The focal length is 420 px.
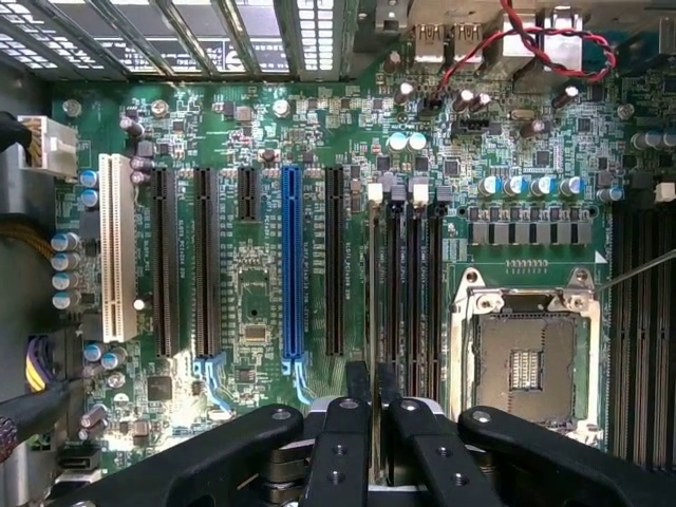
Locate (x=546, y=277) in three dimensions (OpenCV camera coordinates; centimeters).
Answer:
(10.6, 1.0, 20.9)

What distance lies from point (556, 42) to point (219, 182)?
164mm

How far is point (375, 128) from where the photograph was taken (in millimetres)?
205

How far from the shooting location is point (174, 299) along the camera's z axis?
20.1 cm

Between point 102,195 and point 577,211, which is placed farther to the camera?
point 577,211

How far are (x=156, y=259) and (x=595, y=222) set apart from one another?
21.8cm

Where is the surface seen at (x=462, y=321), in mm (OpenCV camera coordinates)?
(63, 32, 208)

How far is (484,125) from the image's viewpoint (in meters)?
0.196

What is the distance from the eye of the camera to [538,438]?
0.303 feet

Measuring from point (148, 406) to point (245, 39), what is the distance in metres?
0.177

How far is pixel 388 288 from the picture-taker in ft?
0.674

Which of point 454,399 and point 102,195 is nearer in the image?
point 102,195

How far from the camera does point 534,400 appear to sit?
0.210m

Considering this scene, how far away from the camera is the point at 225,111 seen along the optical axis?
0.661ft

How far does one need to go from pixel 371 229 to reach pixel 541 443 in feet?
0.411

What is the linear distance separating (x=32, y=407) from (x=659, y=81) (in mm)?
311

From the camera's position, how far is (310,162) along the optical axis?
0.672 ft

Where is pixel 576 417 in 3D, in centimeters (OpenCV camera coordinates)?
(12.3, 8.2, 21.1)

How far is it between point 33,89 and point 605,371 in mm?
316

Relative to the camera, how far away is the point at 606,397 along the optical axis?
21.3 centimetres
